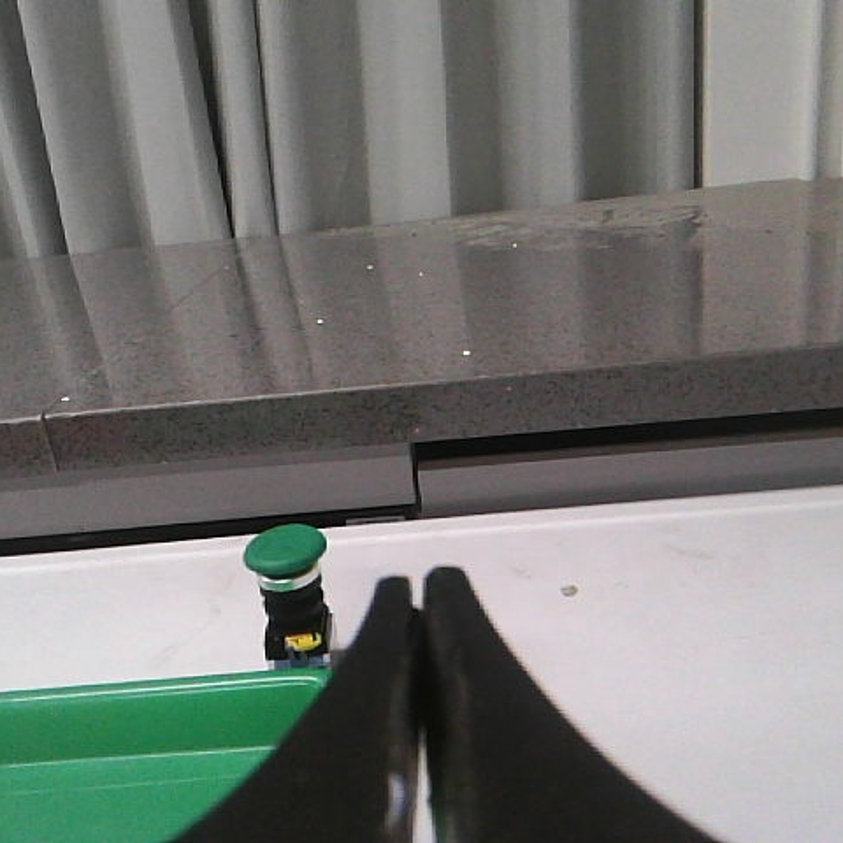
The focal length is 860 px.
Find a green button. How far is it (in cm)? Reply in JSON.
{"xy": [283, 552], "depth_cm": 39.8}
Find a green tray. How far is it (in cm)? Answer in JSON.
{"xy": [95, 763], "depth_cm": 39.1}
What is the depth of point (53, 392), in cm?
58.8
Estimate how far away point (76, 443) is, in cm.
54.5
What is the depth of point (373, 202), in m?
1.159
